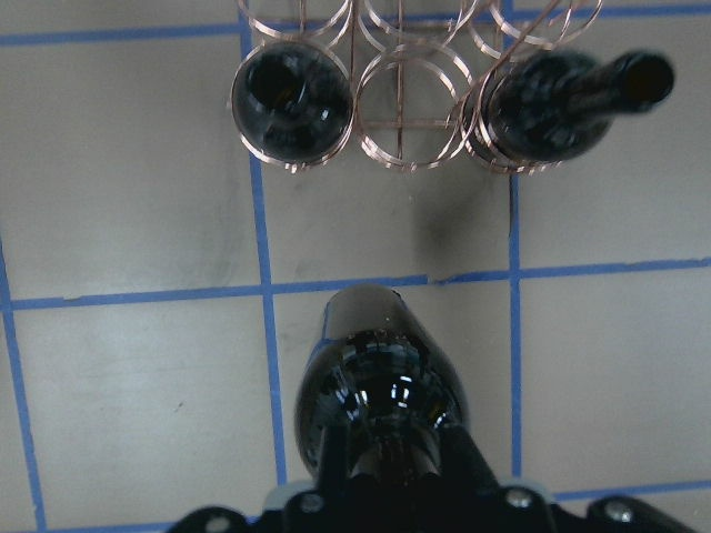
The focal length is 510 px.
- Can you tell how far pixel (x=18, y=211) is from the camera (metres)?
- Pixel (x=18, y=211) sits about 0.469 metres away.
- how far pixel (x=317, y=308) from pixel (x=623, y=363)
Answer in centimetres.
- Looks like 31.1 centimetres.
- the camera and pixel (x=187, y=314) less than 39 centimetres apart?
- No
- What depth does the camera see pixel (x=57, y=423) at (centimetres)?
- Looks like 49.9 centimetres.
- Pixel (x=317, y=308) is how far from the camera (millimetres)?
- Its depth is about 492 millimetres.
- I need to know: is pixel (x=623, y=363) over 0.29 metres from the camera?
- Yes
